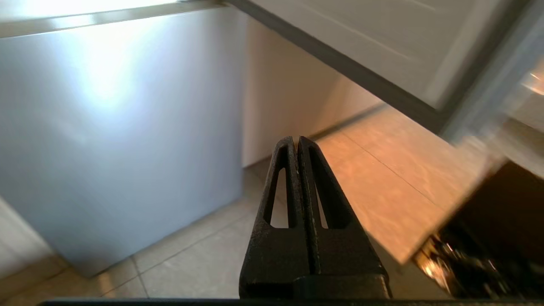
Query: What depth does the camera see the floor tiles seen at (382, 179) at? No need to be exact.
Result: 140 centimeters.
Query: Now find how far the spot at (349, 45) is from the floor tiles seen at (382, 179). No need to be exact.
Result: 116 centimeters.
Query: closer one? the spot at (349, 45) / the spot at (343, 102)
Result: The spot at (349, 45).
Query: Tell me the distance from the viewpoint to the spot at (457, 194). No need to be exact.
Result: 138 centimeters.
Query: Please report the distance between the lens and the spot at (58, 90). No need to be exact.
Result: 53 centimeters.
